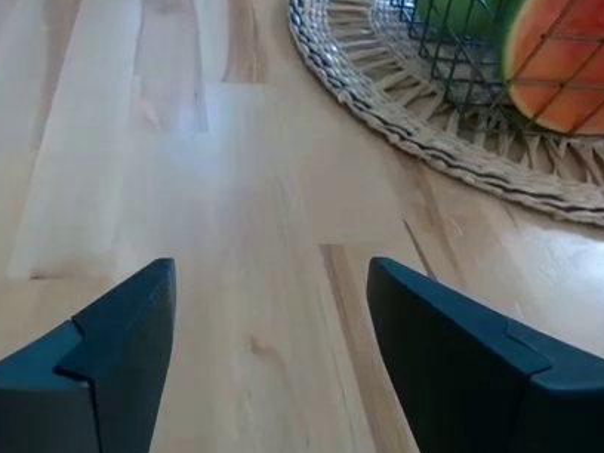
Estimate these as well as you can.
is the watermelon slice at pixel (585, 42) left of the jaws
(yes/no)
No
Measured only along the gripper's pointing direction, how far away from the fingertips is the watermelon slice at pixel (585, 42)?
About 0.14 m along the axis.
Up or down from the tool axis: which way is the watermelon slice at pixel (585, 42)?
Move the gripper up.
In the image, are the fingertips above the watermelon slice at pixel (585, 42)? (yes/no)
No.
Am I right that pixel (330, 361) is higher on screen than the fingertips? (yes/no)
No.
